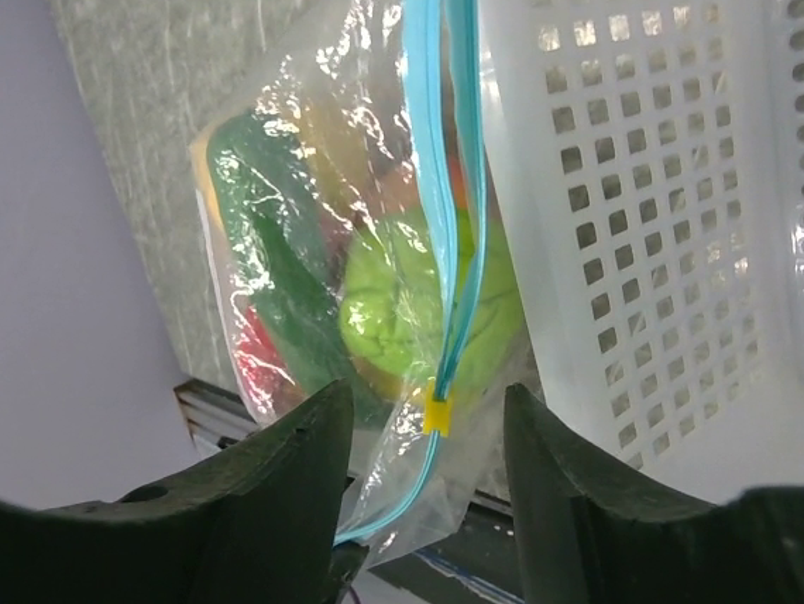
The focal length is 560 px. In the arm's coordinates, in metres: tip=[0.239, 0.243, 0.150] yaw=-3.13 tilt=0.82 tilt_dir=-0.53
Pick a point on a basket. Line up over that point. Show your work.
Basket: at (686, 139)
Where the gripper would land: (648, 261)
Offset right in the image ≈ 0.021 m
Offset up in the image ≈ 0.056 m
Image right, in the arm's axes = (cos(yaw), sin(yaw)) = (cos(-3.13), sin(-3.13)) = (-1.000, -0.012)
Image up, in the arm's axes = (-sin(yaw), cos(yaw)) = (0.012, -1.000)
Move = offset right × image right + offset up × image up = 0.021 × (-1.000, -0.012) + 0.056 × (0.012, -1.000) = (-0.020, -0.056) m
Goal = tip + move = (0.239, 0.243) + (-0.020, -0.056) = (0.219, 0.187) m
Distance to move = √((-0.020)² + (-0.056)²) = 0.059 m
Lined up before the move (within 0.02 m)? 0.059 ≥ 0.02, so no
